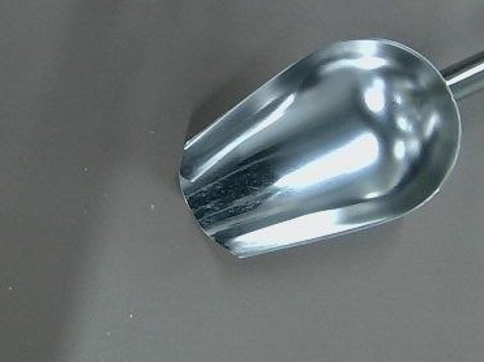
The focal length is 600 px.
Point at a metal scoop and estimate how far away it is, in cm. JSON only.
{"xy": [346, 142], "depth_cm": 32.8}
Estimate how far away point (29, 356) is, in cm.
34.5
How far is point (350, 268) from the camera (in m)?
0.350
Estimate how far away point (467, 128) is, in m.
0.354
